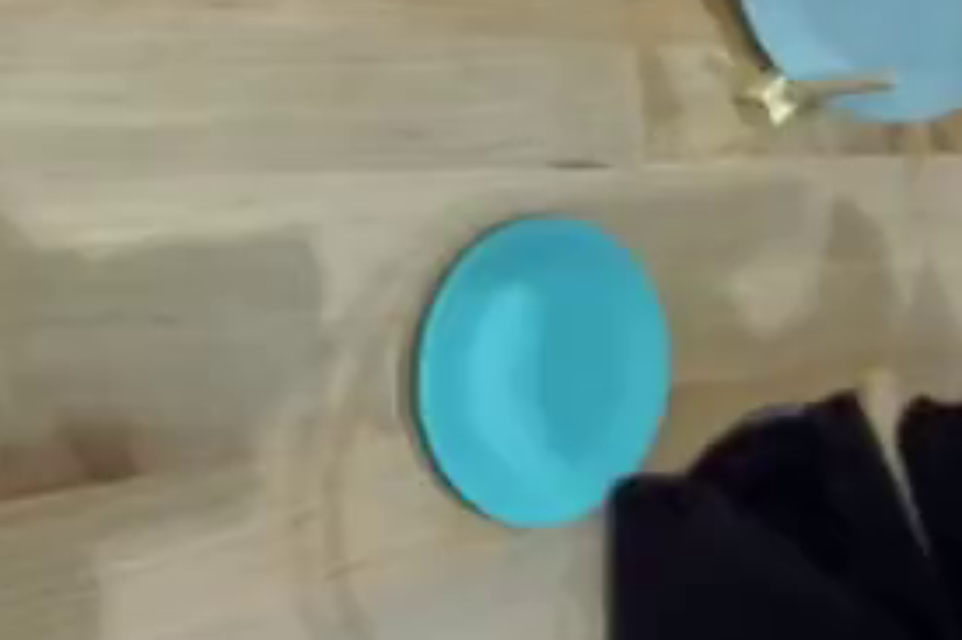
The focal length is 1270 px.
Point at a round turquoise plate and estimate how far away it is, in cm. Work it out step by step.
Position in the image: (543, 347)
Endpoints: (542, 218), (542, 526)
Size in pixels = 526 - 218 = 308 px
Actual size ≈ 11.5 cm
Distance from the camera = focal length × actual size / size in pixels = 1270 × 11.5 / 308 = 47.4 cm
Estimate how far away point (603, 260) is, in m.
0.487
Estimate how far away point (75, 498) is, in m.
0.378
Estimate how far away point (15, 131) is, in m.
0.363
